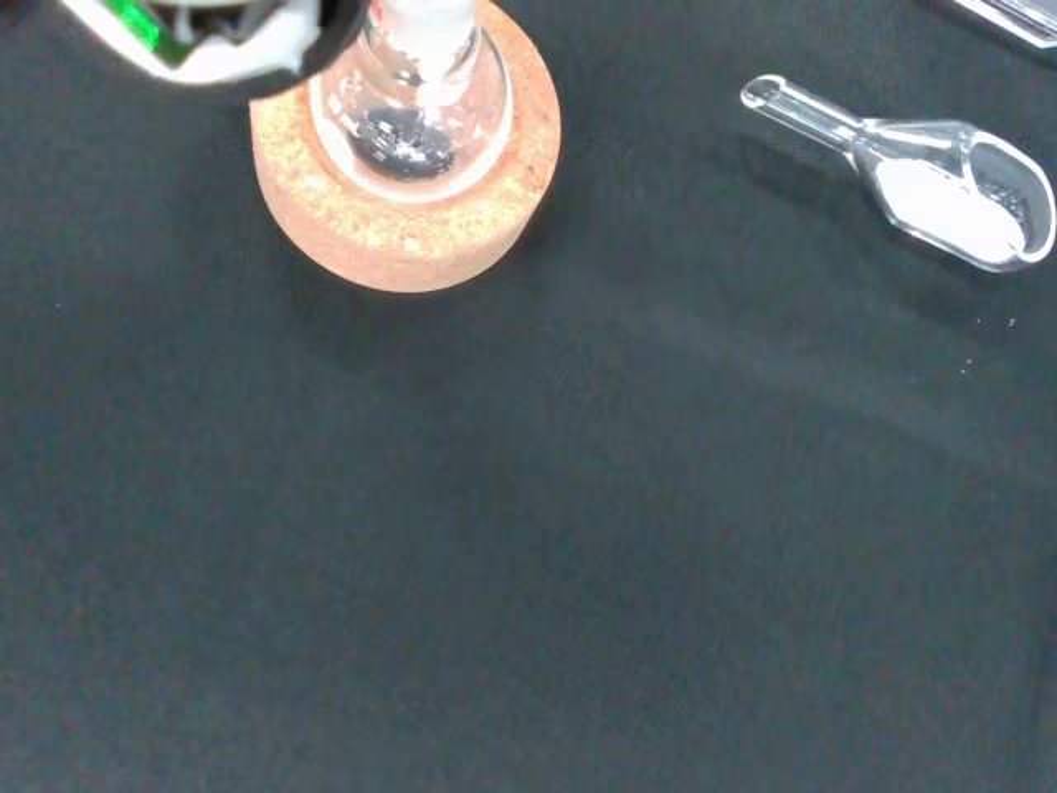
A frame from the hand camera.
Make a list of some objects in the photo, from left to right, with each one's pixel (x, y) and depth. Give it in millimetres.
1. round cork ring: [360, 237]; 248 mm
2. clear glass flask: [418, 109]; 239 mm
3. white powder: [924, 197]; 315 mm
4. clear glass weighing funnel: [955, 187]; 314 mm

